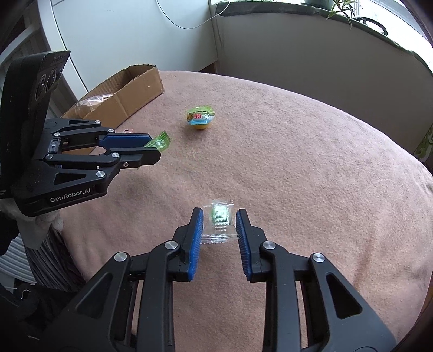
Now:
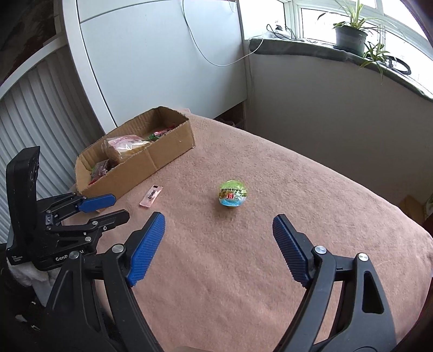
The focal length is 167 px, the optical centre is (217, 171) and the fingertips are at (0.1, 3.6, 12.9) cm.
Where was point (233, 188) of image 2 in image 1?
[201, 110]
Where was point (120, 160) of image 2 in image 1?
[91, 111]
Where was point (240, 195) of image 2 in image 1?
[208, 115]
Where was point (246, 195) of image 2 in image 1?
[215, 115]
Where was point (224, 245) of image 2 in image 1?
[195, 165]
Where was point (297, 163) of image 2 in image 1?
[266, 91]
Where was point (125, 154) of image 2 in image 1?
[96, 105]
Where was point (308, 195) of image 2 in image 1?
[281, 114]
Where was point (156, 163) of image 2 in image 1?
[126, 110]
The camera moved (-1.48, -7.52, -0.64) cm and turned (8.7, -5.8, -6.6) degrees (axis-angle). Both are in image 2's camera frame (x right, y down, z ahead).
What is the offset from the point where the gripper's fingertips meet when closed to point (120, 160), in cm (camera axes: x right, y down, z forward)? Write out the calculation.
In image 1: (91, 111)
Lens distortion: too large to triangulate
Estimated depth ≈ 28.4 cm
Right of the camera ≈ -18.9 cm
Down from the camera ≈ -2.0 cm
Offset = (right, down, depth) - fingertips = (-18.9, -2.0, 28.4) - (0.1, 3.6, 12.9) = (-19.0, -5.6, 15.5) cm
Would the fingertips close on that exact spot? no
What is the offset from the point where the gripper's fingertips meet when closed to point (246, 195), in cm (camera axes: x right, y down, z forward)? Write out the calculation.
In image 1: (215, 115)
Lens distortion: small
Without the rotation = (215, 115) rotated by (-8.7, 5.8, 6.6) degrees = (237, 143)
Disparity in y = 143 - 195 = -52 px
Pixels from centre = 143 - 171 = -28 px
Depth = (focal length · move down - pixels from centre · move ahead) / disparity = (167 · (-7.52) - (-28) · (-0.64)) / (-52) = (-1255.84 - 17.92) / (-52) = -1273.76 / (-52) = 24.5 cm
Right of the camera = (x - centre x) · depth / focal length = (246 - 217) · 24.5 / 167 = 4.3 cm
Down from the camera = (y - centre y) · depth / focal length = (195 - 171) · 24.5 / 167 = 3.5 cm
Offset = (right, down, depth) - fingertips = (4.3, 3.5, 24.5) - (0.1, 3.6, 12.9) = (4.2, -0.1, 11.6) cm
Would the fingertips close on that exact spot? no
